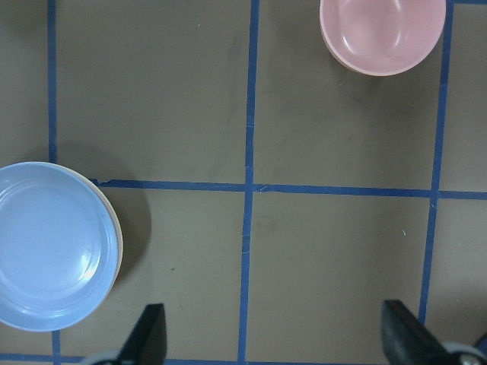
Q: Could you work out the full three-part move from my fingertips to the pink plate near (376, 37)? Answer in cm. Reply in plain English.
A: 15 centimetres to the right, 20 centimetres up and 29 centimetres forward from the fingertips.
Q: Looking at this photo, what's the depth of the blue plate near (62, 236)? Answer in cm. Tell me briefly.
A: Around 44 centimetres.
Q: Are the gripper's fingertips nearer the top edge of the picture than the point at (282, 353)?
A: Yes.
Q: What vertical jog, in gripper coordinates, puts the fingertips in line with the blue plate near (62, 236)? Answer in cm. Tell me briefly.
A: It's 4 centimetres down.
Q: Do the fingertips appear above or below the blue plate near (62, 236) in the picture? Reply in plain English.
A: In the picture, the fingertips are below the blue plate near (62, 236).
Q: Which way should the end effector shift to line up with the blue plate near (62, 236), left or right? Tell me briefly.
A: Left, no doubt.
